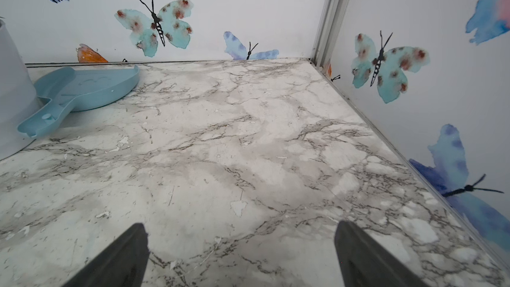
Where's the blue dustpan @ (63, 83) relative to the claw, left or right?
For the blue dustpan @ (63, 83), it's left.

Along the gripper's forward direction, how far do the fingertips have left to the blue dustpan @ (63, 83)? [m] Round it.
Something like 0.27 m.

